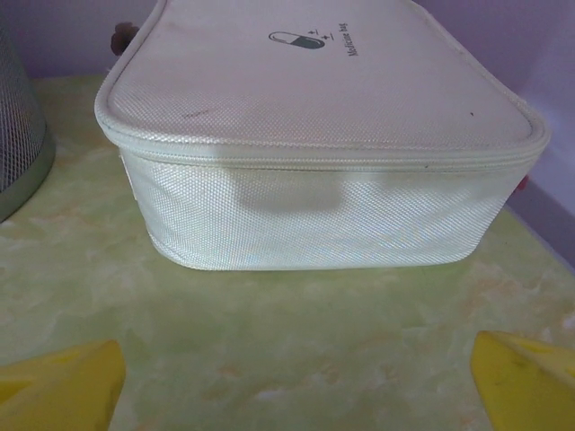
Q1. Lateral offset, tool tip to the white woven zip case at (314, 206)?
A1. right by 1.0 cm

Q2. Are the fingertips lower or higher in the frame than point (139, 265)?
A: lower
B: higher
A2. A

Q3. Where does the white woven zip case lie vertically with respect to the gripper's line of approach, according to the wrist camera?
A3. up by 0.5 cm

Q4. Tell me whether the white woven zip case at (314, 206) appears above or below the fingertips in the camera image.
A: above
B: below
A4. A

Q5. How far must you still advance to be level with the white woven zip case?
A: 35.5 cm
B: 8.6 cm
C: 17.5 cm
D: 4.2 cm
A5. B

